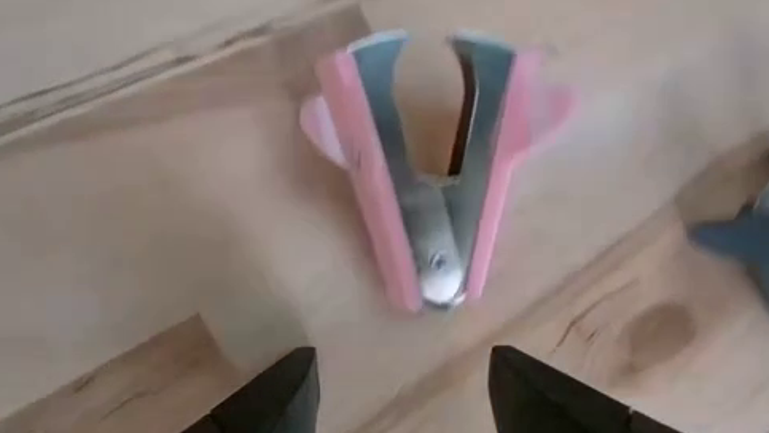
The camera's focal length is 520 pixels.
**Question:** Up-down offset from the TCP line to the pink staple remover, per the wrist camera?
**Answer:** 3.2 centimetres up

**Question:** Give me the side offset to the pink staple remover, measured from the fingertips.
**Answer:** 0.3 centimetres to the right

